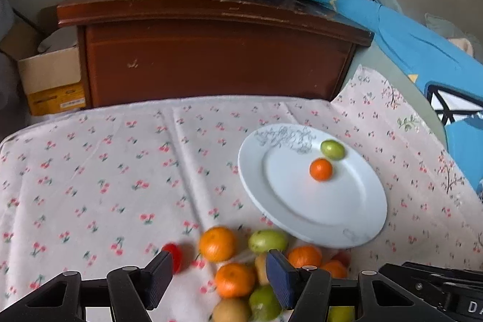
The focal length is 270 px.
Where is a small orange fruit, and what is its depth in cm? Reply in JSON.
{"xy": [320, 169], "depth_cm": 32.6}
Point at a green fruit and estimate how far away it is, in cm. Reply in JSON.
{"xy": [332, 149], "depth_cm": 35.2}
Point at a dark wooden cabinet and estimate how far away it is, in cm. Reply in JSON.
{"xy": [213, 54], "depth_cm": 35.9}
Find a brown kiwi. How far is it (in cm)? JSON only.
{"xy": [231, 313], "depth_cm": 19.5}
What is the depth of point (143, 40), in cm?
30.9
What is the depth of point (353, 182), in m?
0.345
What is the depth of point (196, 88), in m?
0.397
